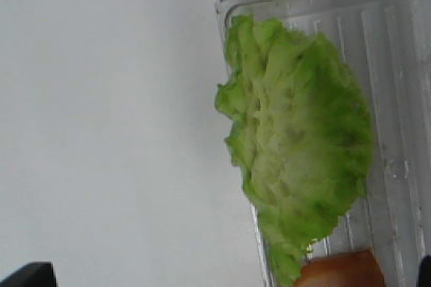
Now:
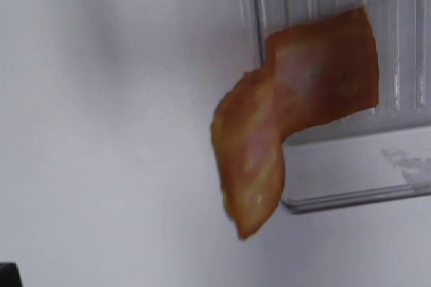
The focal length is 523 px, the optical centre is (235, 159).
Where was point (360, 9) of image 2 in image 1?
[367, 250]
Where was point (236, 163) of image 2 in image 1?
out of view
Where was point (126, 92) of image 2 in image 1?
out of view
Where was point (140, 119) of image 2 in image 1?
out of view
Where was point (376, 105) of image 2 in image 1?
out of view
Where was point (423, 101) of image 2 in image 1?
out of view
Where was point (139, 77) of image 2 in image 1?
out of view
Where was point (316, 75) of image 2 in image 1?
out of view
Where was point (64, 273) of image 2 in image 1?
out of view
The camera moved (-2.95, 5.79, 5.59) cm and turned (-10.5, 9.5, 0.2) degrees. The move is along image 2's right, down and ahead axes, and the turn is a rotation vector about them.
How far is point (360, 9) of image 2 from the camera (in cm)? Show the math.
Match in image 1: (367, 250)
Lens distortion: small
Without the rotation = (367, 250) rotated by (10.5, -9.5, -0.2) degrees = (276, 152)
Disparity in y = 152 - 9 = 143 px
Pixels from centre = 152 - 159 = -7 px
Depth = (focal length · move down - pixels from centre · move ahead) / disparity = (523 · 5.79 - (-7) · 5.59) / 143 = (3028.17 - (-39.13)) / 143 = 3067.3 / 143 = 21.4 cm
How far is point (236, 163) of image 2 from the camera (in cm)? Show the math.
Match in image 1: out of view, so can't triangulate
Depth by eye ≈ 14.8 cm
